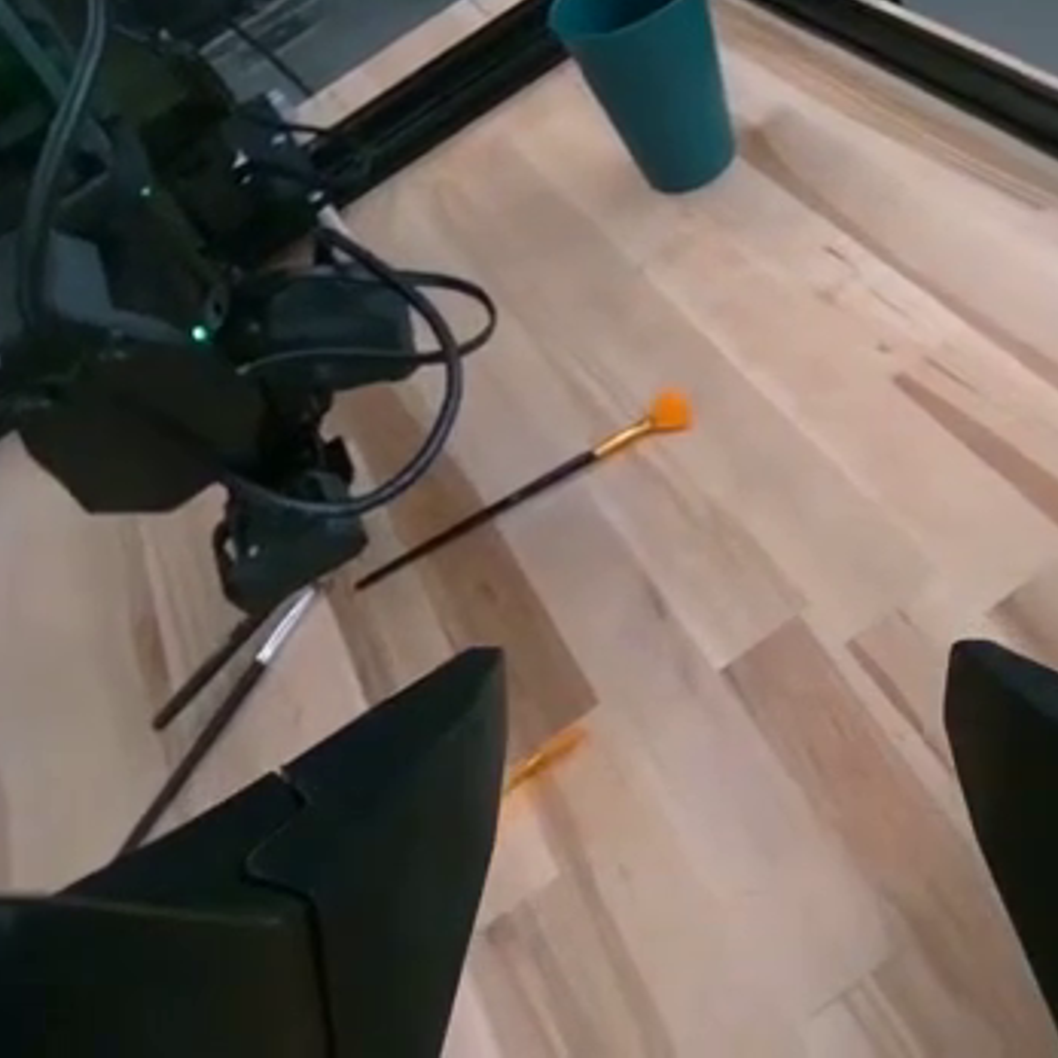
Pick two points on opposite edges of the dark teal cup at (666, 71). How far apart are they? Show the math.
Physical size ≈ 6.7 cm
Opposite edges: (589, 86), (718, 62)
Apparent size = √((718 − 589)² + (86 − 62)²) = 131 px
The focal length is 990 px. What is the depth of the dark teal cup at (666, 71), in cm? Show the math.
Distance = focal length × physical size ÷ apparent size = 990 × 6.7 ÷ 131 = 50.6 cm
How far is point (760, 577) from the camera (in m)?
0.398
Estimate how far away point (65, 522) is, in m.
0.585
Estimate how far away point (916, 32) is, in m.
0.548
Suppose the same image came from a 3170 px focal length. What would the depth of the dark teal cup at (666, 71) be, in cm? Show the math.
Distance = focal length × physical size ÷ apparent size = 3170 × 6.7 ÷ 131 = 162.1 cm
